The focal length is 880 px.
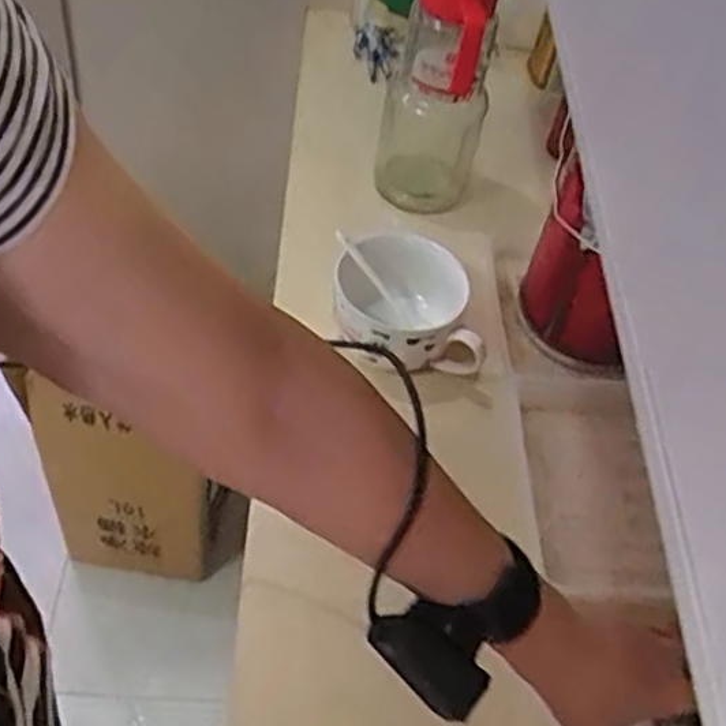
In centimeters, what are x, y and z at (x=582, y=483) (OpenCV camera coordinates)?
(19.9, 11.0, 79.4)

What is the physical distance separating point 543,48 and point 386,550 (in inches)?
34.16

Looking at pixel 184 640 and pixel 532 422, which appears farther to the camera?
pixel 184 640

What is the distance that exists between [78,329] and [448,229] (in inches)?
26.21

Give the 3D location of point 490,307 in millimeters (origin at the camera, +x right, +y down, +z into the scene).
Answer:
(128, -55, 874)

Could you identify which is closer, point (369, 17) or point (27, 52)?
point (27, 52)

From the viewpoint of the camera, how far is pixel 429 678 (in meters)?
0.484

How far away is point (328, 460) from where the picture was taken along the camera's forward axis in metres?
0.418

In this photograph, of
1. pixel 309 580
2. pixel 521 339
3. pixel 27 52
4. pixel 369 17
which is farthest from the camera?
pixel 369 17

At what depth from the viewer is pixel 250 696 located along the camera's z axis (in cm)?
64.2

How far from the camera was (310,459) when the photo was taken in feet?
1.350

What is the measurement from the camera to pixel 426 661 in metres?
0.487

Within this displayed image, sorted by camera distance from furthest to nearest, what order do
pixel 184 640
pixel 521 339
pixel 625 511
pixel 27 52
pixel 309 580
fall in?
pixel 184 640 > pixel 521 339 > pixel 625 511 > pixel 309 580 > pixel 27 52

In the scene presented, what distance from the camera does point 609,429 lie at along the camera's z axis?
2.629ft

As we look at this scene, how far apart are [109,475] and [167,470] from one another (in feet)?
0.264

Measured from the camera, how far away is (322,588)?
2.267 feet

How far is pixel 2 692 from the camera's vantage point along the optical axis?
0.393 m

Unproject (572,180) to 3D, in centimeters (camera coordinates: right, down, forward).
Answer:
(17.7, -15.4, 73.3)

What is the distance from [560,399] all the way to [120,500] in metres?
0.738

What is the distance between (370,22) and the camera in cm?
112.9

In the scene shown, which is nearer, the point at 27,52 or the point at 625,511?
the point at 27,52

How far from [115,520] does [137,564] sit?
0.118 meters

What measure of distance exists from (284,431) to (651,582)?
459 mm
